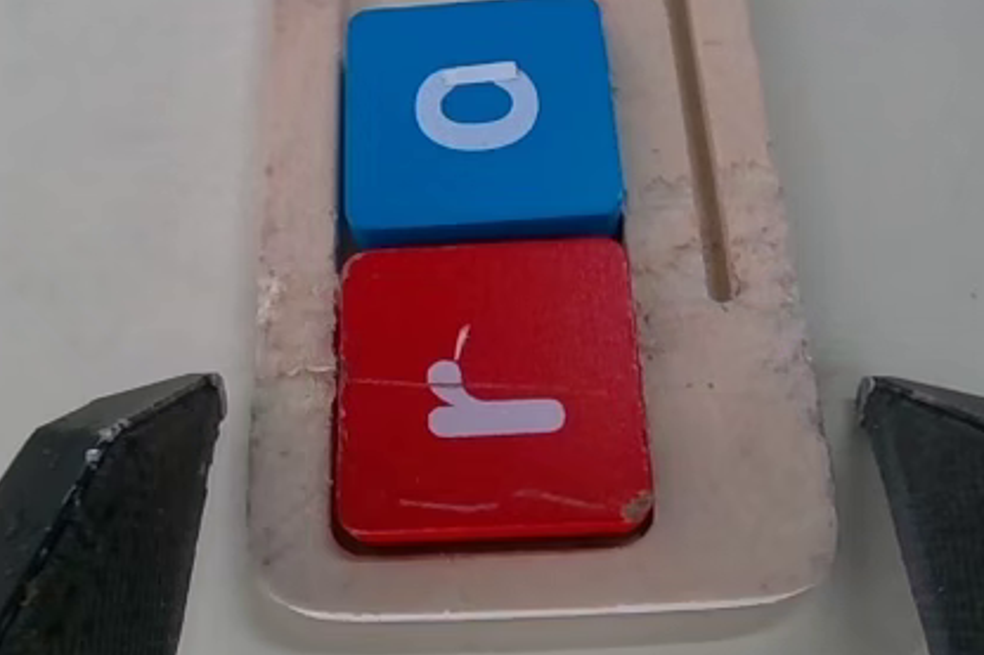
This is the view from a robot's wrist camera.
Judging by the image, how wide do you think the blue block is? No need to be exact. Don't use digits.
Three centimetres.
